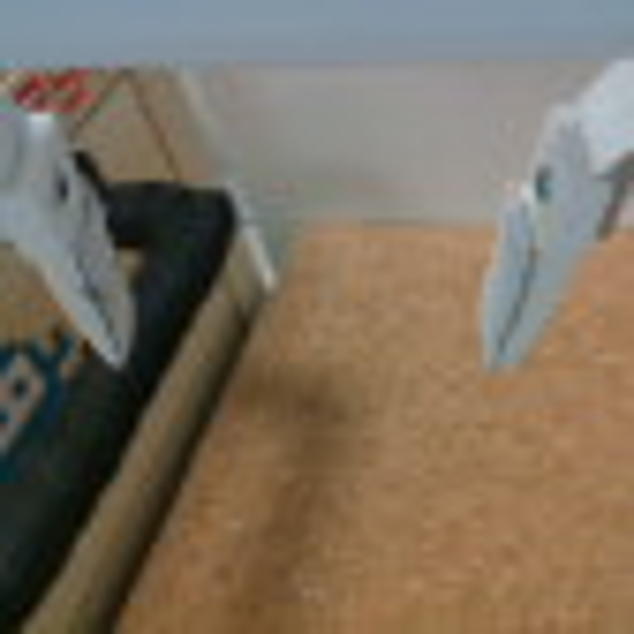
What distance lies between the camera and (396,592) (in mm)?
370

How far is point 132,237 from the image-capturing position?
1.172 feet

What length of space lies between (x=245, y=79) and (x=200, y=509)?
0.267 metres

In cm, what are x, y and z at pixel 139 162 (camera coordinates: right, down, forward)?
(-9.5, -8.0, 41.1)

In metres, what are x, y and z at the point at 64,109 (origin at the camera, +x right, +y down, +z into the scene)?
(-0.118, -0.094, 0.361)

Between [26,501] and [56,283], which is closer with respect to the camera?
[56,283]

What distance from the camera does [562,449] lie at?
0.400 meters

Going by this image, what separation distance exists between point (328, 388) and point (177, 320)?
169mm

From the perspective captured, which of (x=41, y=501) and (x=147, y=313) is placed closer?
(x=41, y=501)

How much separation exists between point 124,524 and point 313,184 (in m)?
0.257

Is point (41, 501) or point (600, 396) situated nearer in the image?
point (41, 501)

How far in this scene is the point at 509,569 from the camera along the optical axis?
365mm

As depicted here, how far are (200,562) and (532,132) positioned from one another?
0.309 meters

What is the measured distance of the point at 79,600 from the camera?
15.63 inches

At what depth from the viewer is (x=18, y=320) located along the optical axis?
341mm

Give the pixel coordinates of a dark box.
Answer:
[94, 358]

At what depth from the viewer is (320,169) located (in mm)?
539

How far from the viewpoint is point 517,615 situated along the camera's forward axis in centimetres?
35.1
